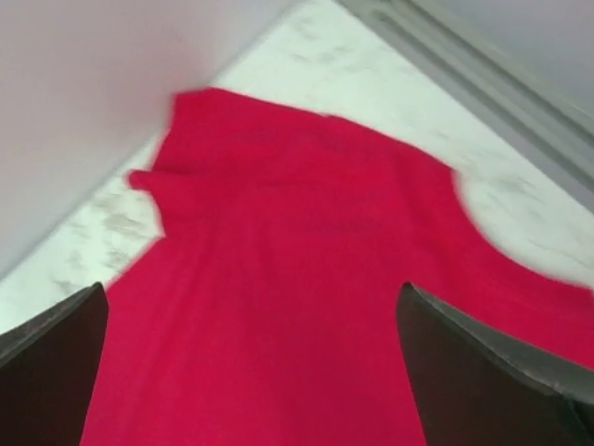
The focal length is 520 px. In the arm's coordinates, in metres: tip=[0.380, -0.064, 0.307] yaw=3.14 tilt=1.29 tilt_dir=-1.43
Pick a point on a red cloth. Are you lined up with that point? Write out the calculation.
Red cloth: at (254, 417)
Where the gripper would land if lowered vertically: (428, 384)
Error right in the picture: about -0.150 m
Error up in the picture: about -0.019 m
Picture right, in the arm's axes = (cos(yaw), sin(yaw)) = (cos(3.14), sin(3.14)) = (-1.000, 0.002)
Picture up, in the arm's axes = (-sin(yaw), cos(yaw)) = (-0.002, -1.000)
Move = error right * picture right + error up * picture up = -0.150 * (-1.000, 0.002) + (-0.019) * (-0.002, -1.000) = (0.150, 0.019) m
Goal = tip + move = (0.380, -0.064) + (0.150, 0.019) = (0.530, -0.045) m
Length of the move = sqrt(0.150^2 + 0.019^2) = 0.151 m
Lined up (within 0.02 m)? 0.151 >= 0.02, so no
